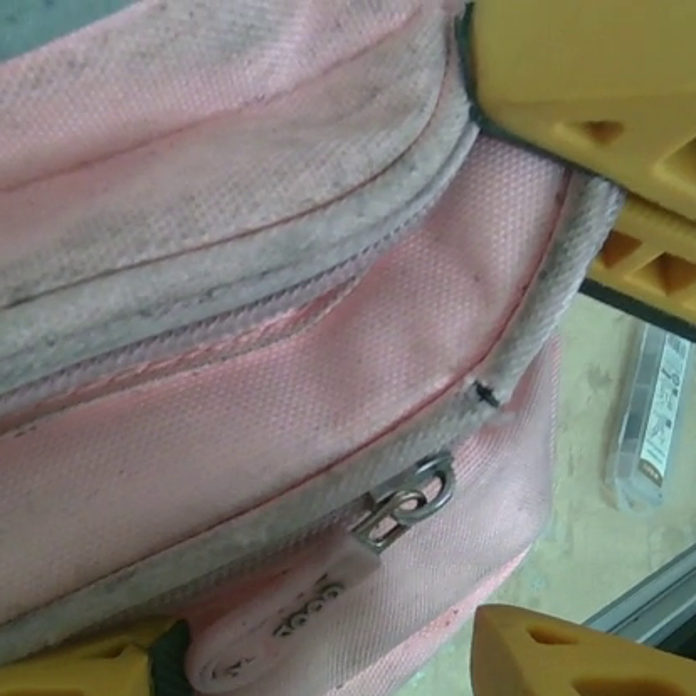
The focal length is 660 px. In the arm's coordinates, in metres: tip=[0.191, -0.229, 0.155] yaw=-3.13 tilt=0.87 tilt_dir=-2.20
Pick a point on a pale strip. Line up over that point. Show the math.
Pale strip: at (658, 416)
Where the gripper would land: (330, 647)
Gap right in the image ≈ 0.322 m
Gap up in the image ≈ 0.084 m
Image right, in the arm's axes = (cos(yaw), sin(yaw)) = (cos(-3.13), sin(-3.13)) = (-1.000, -0.012)
Image up, in the arm's axes = (-sin(yaw), cos(yaw)) = (0.012, -1.000)
Move = gap right * image right + gap up * image up = 0.322 * (-1.000, -0.012) + 0.084 * (0.012, -1.000) = (-0.321, -0.088) m
Goal = tip + move = (0.191, -0.229) + (-0.321, -0.088) = (-0.130, -0.317) m
Length of the move = sqrt((-0.321)^2 + (-0.088)^2) = 0.333 m
Already lined up (within 0.02 m)? 0.333 >= 0.02, so no
